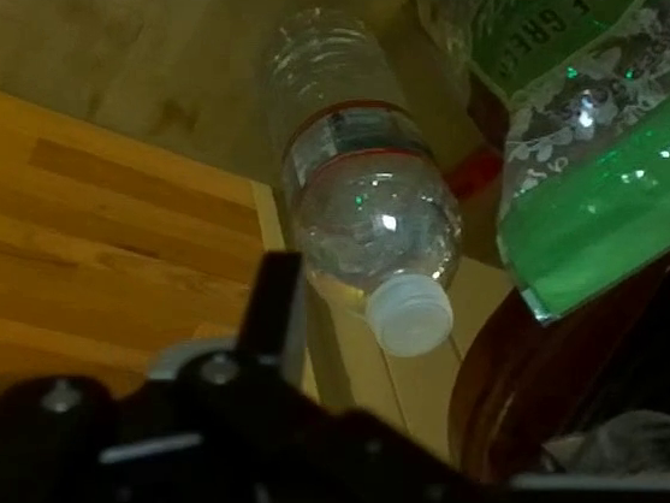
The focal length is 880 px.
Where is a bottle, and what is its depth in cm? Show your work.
Position in the image: (367, 194)
Endpoints: (290, 212), (429, 154)
Apparent size = sqrt((429 - 290)^2 + (212 - 154)^2) = 151 px
Actual size ≈ 5.6 cm
Distance = focal length * actual size / apparent size = 880 * 5.6 / 151 = 32.6 cm
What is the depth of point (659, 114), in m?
0.28
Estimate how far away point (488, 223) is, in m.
0.54
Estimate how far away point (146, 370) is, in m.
1.78
